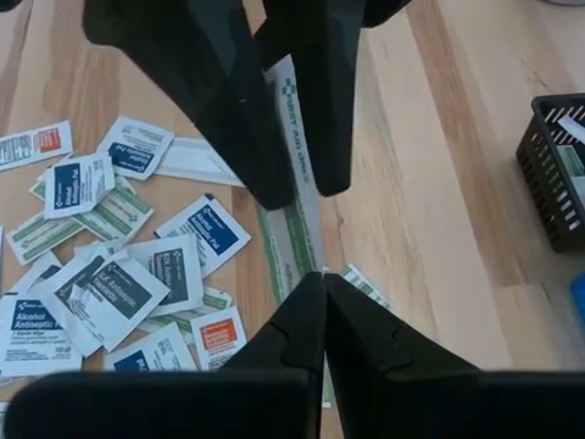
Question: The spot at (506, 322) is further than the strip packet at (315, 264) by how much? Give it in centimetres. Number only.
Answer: 15.4

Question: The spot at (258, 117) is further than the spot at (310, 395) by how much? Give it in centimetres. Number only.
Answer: 6.8

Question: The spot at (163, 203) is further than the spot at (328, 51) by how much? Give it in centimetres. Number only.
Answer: 17.7

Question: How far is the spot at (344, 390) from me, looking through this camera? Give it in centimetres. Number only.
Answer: 8.2

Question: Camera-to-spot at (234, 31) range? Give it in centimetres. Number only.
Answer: 9.9

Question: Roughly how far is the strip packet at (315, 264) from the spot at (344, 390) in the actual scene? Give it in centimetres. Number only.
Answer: 3.9

